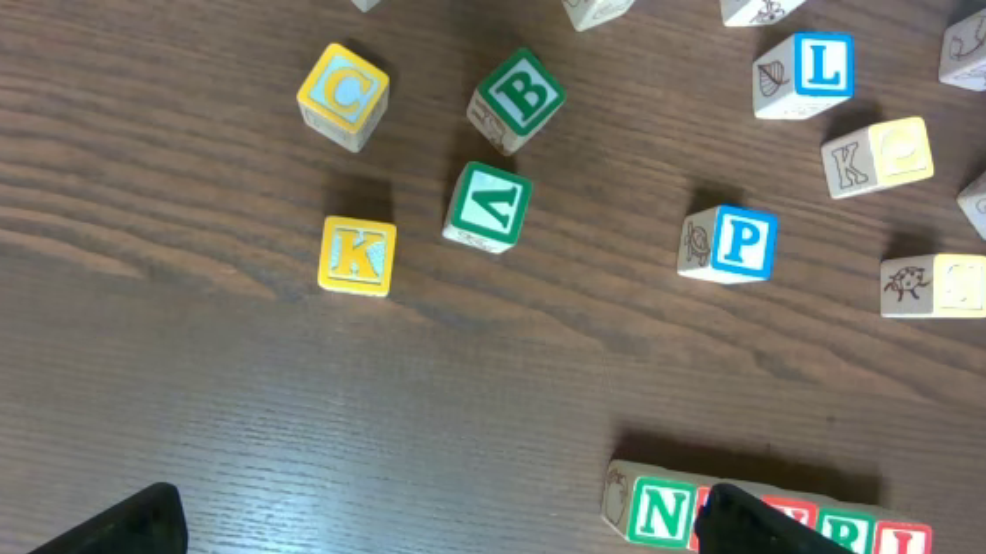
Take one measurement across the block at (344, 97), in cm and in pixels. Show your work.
Actual size ~ 3.7 cm
Edge pixels: (322, 134), (367, 61)
Size in pixels = sqrt((367 - 322)**2 + (134 - 61)**2) = 86 px
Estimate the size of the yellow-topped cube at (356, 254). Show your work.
Actual size ~ 3.0 cm
Edge pixels: (352, 291), (361, 220)
Size in pixels = sqrt((361 - 352)**2 + (291 - 220)**2) = 72 px
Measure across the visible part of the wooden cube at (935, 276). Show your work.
Actual size ~ 2.9 cm
Edge pixels: (935, 255), (935, 316)
Size in pixels = 316 - 255 = 61 px
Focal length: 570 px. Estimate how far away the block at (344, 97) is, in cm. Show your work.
Depth = focal length * actual size / size in pixels = 570 * 3.7 / 86 = 24.5 cm
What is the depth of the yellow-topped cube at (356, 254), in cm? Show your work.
Depth = focal length * actual size / size in pixels = 570 * 3.0 / 72 = 23.8 cm
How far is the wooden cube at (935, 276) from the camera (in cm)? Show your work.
Depth = focal length * actual size / size in pixels = 570 * 2.9 / 61 = 27.1 cm
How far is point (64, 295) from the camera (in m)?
0.26
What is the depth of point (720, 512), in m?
0.09
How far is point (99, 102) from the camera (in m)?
0.26
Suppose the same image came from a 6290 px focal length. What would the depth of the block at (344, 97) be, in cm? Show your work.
Depth = focal length * actual size / size in pixels = 6290 * 3.7 / 86 = 270.6 cm
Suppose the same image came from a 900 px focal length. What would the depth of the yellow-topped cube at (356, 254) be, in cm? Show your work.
Depth = focal length * actual size / size in pixels = 900 * 3.0 / 72 = 37.5 cm
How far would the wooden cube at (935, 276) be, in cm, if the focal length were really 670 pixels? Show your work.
Depth = focal length * actual size / size in pixels = 670 * 2.9 / 61 = 31.9 cm
